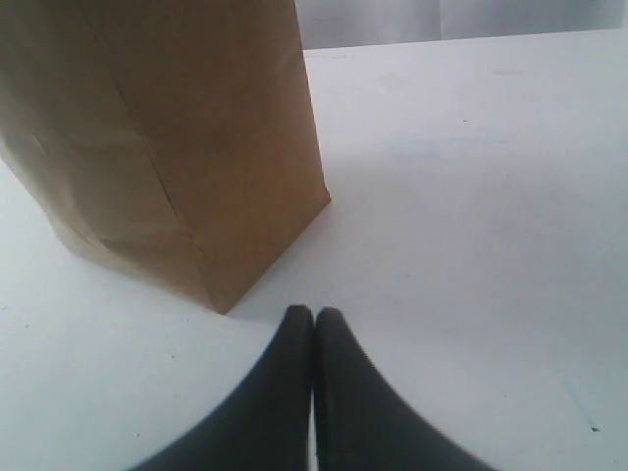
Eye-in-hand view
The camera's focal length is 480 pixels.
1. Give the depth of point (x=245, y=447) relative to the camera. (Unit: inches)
2.4 inches.
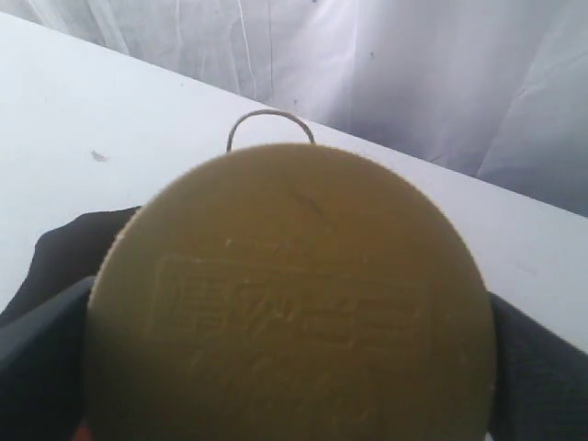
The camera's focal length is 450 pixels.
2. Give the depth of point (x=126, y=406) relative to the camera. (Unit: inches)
3.0 inches.
